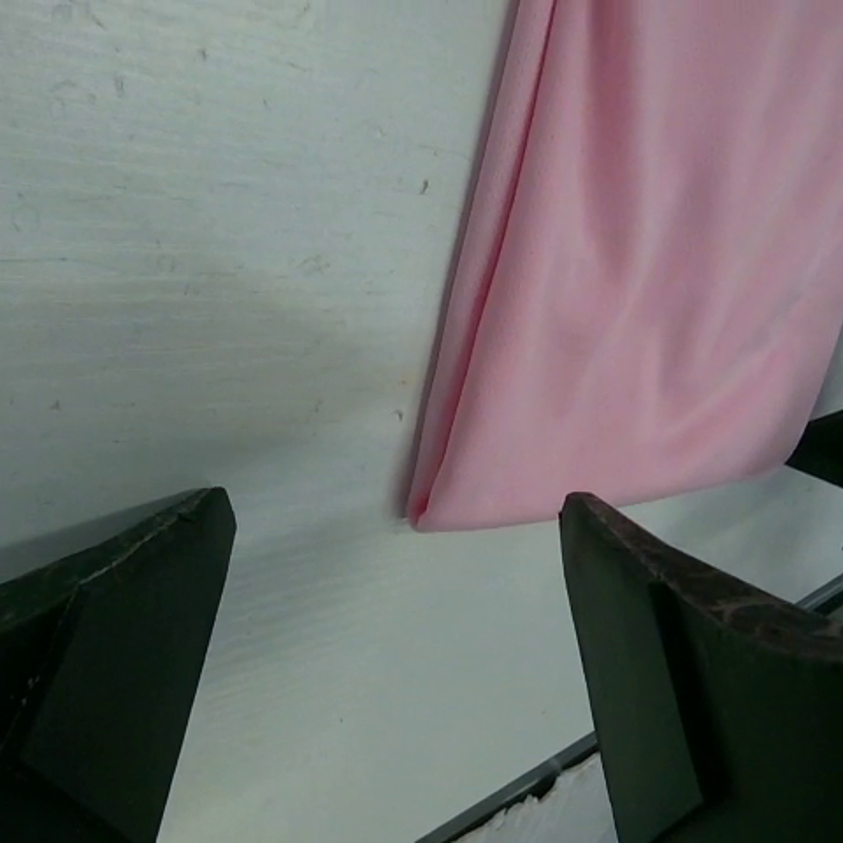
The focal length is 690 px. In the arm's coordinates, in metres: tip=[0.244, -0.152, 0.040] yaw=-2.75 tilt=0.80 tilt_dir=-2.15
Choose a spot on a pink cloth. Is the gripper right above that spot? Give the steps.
Pink cloth: pixel (689, 165)
Where the gripper would land: (330, 463)
Gap right in the image ≈ 0.121 m
Gap up in the image ≈ 0.060 m
Image right, in the arm's axes = (cos(yaw), sin(yaw)) = (cos(-2.75), sin(-2.75)) = (-0.924, -0.382)
Image up, in the arm's axes = (-sin(yaw), cos(yaw)) = (0.382, -0.924)
Move = gap right * image right + gap up * image up = 0.121 * (-0.924, -0.382) + 0.060 * (0.382, -0.924) = (-0.089, -0.102) m
Target = tip + move = (0.244, -0.152) + (-0.089, -0.102) = (0.155, -0.254) m
Length of the move = sqrt((-0.089)^2 + (-0.102)^2) = 0.135 m
Lined up (within 0.02 m)? 0.135 >= 0.02, so no
